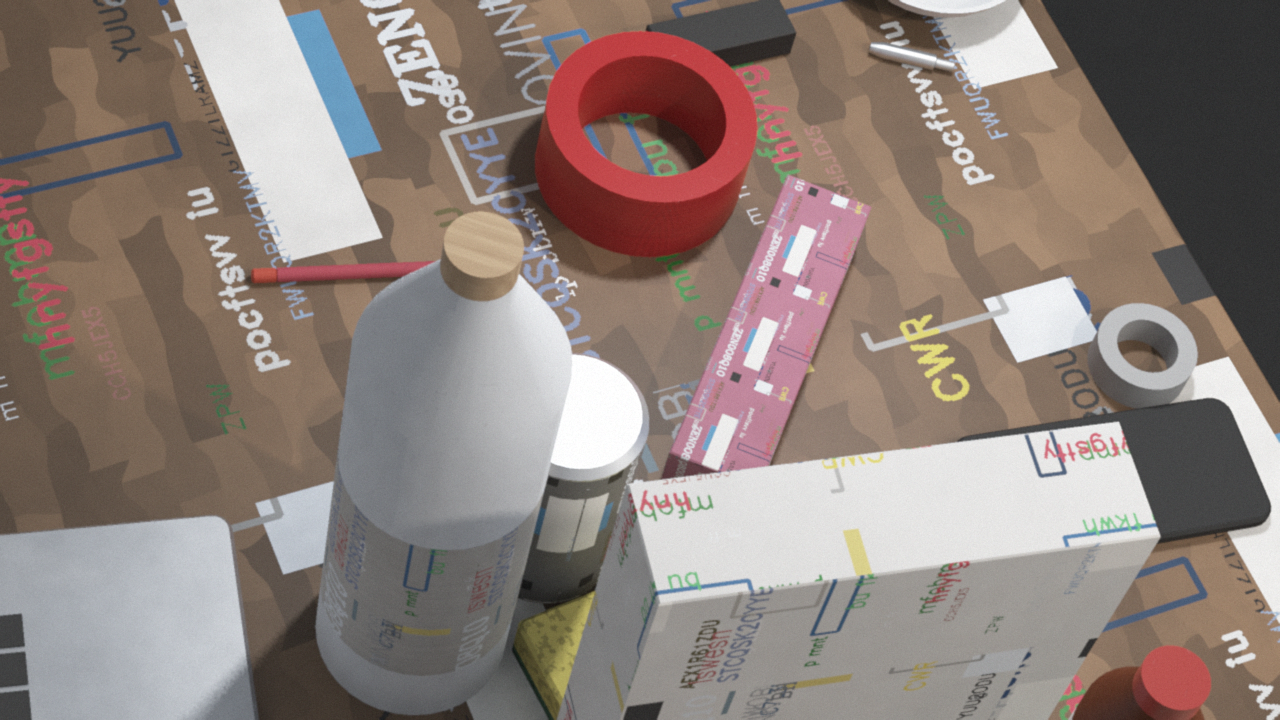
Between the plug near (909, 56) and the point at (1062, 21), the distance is 0.96 meters.
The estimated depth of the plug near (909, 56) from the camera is 1.56 meters.
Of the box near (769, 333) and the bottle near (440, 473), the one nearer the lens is the bottle.
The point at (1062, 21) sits 2.49 meters from the camera.
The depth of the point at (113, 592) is 1.32 meters.
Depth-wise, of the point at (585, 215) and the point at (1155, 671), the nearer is the point at (1155, 671).
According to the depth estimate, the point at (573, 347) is 1.44 meters from the camera.
